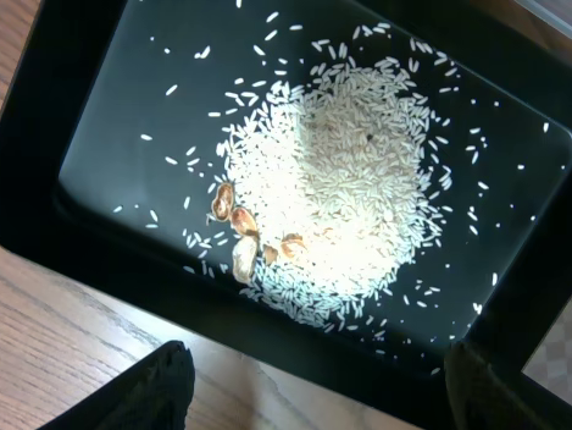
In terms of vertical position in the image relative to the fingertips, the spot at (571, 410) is further down.
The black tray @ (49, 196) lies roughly 0.184 m from the fingertips.
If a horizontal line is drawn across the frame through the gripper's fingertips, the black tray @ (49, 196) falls above it.
